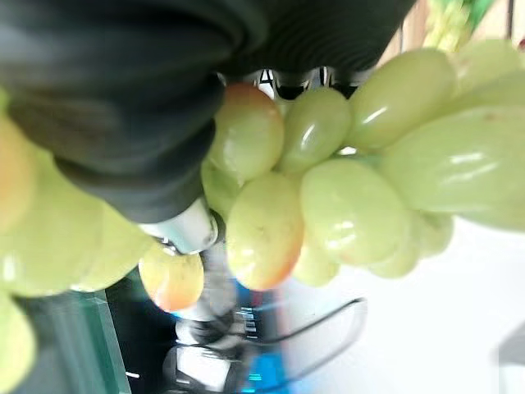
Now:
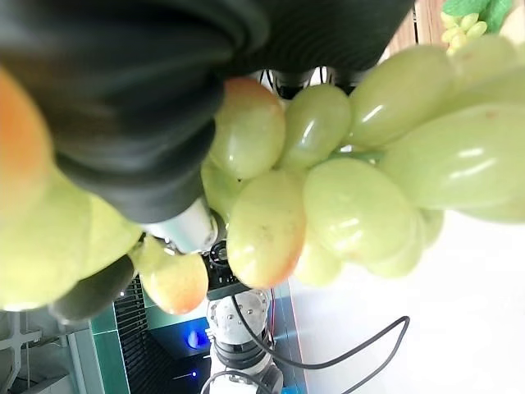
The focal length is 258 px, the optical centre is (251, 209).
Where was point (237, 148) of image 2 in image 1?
moved
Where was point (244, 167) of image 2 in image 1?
moved
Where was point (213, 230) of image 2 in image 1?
on the gripper
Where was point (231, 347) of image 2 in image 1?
[198, 322]
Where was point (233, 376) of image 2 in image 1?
[200, 348]
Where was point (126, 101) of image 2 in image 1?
on the gripper
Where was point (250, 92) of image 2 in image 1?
moved
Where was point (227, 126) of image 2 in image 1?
moved
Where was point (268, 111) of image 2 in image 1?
moved
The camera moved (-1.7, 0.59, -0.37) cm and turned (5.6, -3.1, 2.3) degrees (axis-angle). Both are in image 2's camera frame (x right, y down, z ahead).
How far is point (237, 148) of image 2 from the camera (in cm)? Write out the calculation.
Same point in image 1: it moved, so can't triangulate
Estimated depth ≈ 8.3 cm
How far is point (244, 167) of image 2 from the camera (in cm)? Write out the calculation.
Same point in image 1: it moved, so can't triangulate
Estimated depth ≈ 8.7 cm
